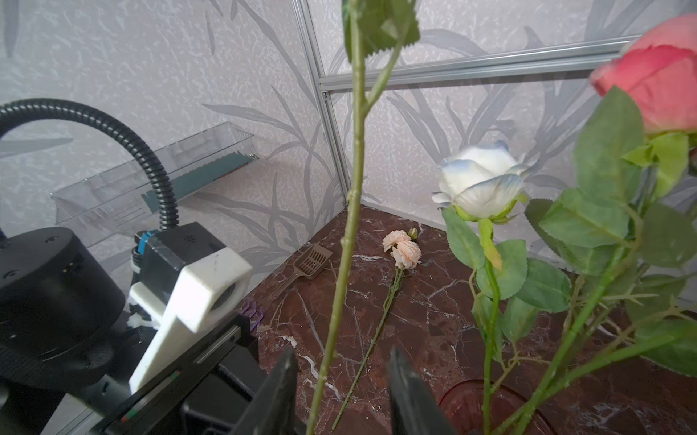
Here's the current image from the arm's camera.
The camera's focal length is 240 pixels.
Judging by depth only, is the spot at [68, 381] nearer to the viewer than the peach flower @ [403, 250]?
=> Yes.
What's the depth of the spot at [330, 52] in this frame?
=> 681 mm.
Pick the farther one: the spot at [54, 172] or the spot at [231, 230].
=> The spot at [231, 230].
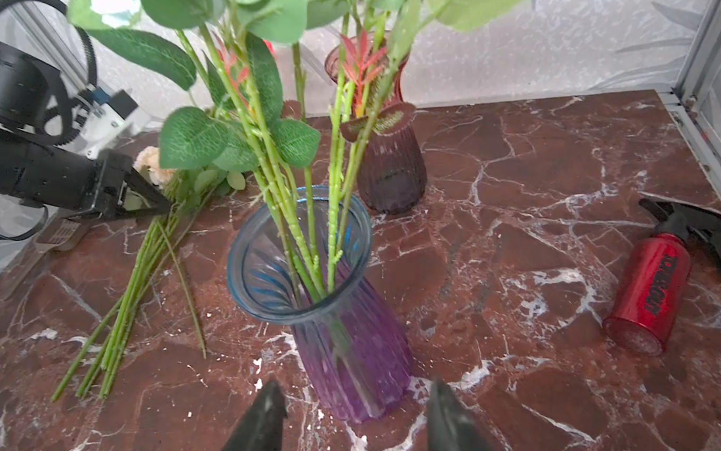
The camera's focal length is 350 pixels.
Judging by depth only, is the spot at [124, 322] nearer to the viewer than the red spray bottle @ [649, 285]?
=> No.
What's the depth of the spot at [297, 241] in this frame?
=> 253 mm.
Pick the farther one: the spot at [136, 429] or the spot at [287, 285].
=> The spot at [136, 429].
